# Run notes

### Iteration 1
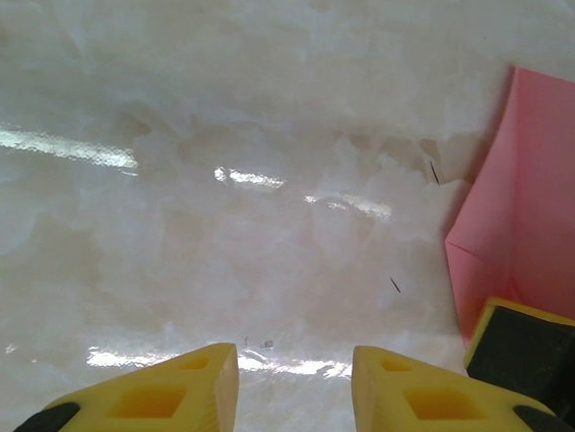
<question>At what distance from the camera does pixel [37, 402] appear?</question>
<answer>16.3 cm</answer>

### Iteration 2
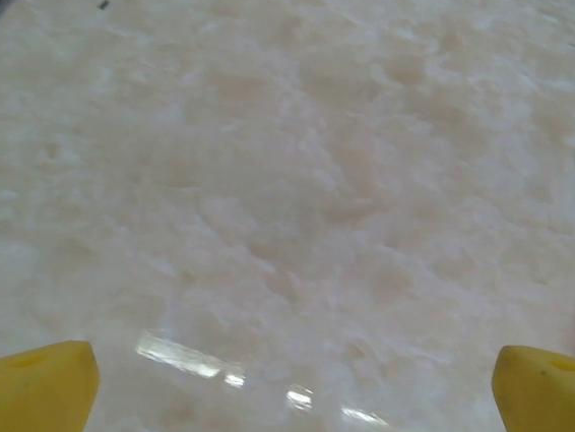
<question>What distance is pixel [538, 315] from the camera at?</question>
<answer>27.3 cm</answer>
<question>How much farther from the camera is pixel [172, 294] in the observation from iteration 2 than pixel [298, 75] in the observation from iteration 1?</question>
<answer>9.8 cm</answer>
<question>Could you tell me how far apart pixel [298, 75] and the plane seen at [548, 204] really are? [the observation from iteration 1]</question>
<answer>14.1 cm</answer>
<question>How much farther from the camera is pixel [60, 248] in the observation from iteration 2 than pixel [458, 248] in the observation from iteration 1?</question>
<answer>7.4 cm</answer>
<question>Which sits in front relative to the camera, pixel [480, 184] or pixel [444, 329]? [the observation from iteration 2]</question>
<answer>pixel [444, 329]</answer>
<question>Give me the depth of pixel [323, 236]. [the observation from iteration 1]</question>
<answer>18.5 cm</answer>
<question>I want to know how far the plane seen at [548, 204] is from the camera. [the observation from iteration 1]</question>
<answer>19.9 cm</answer>
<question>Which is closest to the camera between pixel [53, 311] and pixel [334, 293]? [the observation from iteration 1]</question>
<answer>pixel [53, 311]</answer>
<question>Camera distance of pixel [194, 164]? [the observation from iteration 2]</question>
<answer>30.6 cm</answer>
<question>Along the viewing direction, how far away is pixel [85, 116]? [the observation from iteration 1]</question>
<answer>15.3 cm</answer>
